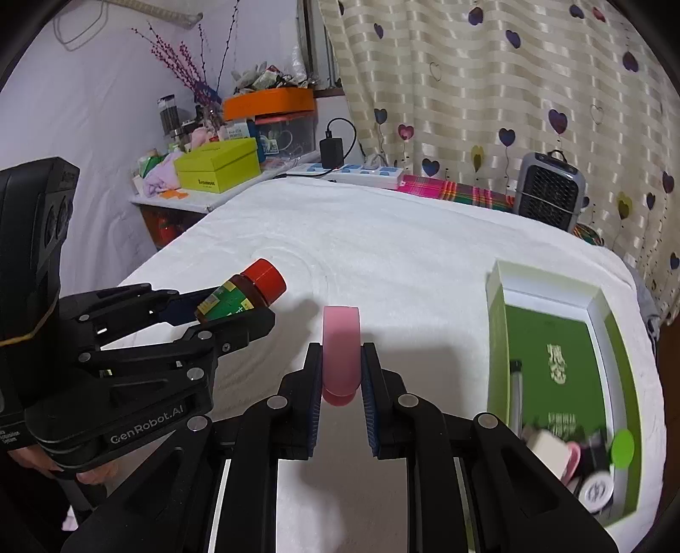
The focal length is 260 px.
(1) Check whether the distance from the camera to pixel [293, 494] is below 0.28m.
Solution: Yes.
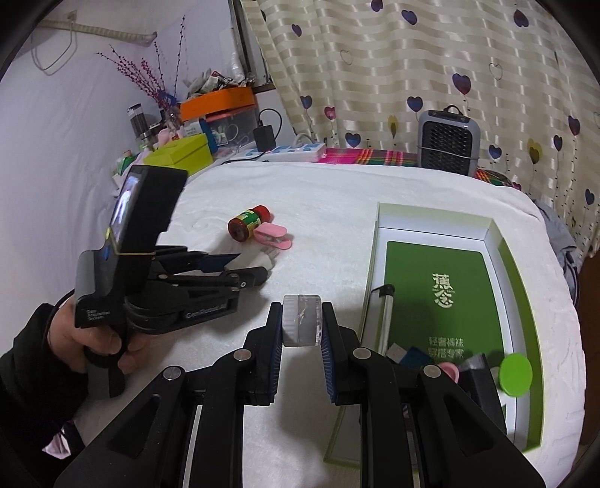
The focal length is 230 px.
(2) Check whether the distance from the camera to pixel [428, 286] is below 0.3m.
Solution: Yes.
